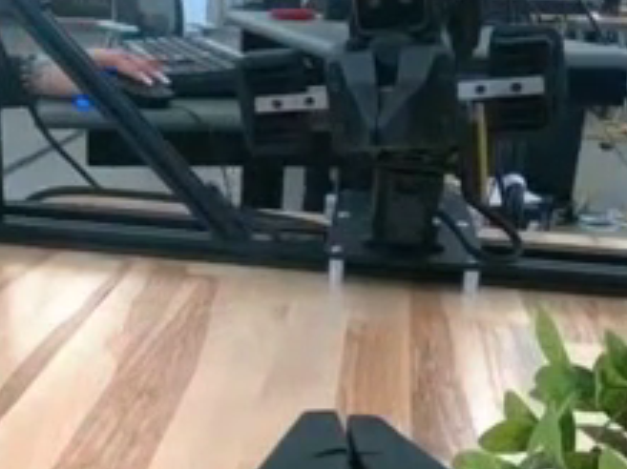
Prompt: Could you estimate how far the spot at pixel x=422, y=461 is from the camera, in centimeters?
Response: In this image, the depth of the spot at pixel x=422, y=461 is roughly 8.7 cm.

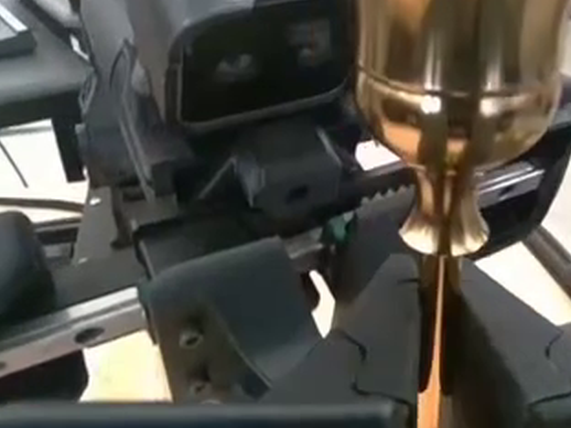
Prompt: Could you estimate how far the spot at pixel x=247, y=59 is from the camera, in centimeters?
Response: In this image, the depth of the spot at pixel x=247, y=59 is roughly 12.4 cm.

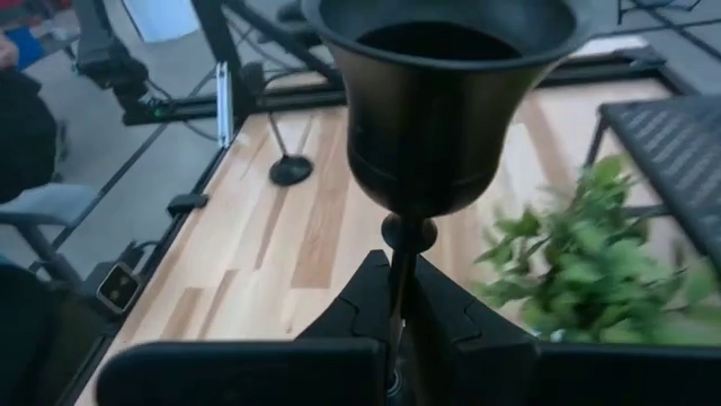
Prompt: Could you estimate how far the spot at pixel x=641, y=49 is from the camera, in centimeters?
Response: In this image, the depth of the spot at pixel x=641, y=49 is roughly 62.6 cm.

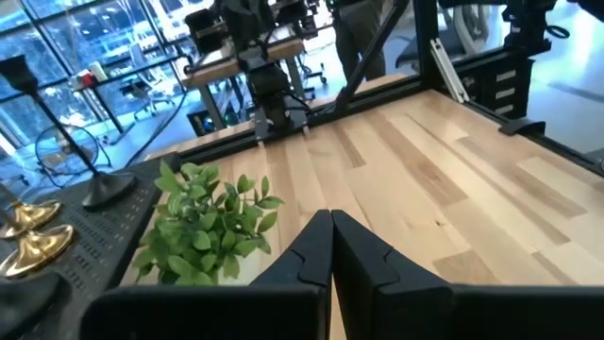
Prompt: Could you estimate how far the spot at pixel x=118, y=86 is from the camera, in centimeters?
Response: In this image, the depth of the spot at pixel x=118, y=86 is roughly 419.0 cm.

